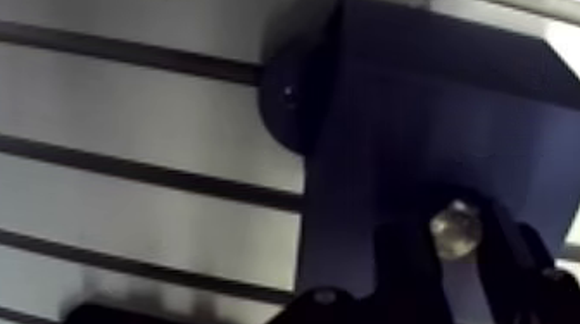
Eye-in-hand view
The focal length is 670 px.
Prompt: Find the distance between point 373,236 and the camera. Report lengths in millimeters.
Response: Roughly 168 millimeters from the viewpoint.

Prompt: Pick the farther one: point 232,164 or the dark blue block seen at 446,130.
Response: Point 232,164 lies farther out.

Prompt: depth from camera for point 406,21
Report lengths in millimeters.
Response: Around 204 millimeters.

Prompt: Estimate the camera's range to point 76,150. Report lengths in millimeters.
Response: Approximately 267 millimeters.

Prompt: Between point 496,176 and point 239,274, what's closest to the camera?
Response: Point 496,176 is the nearer one.

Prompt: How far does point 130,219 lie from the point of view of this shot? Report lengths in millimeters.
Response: Approximately 274 millimeters.

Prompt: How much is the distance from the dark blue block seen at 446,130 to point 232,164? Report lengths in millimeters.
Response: approx 111 millimeters

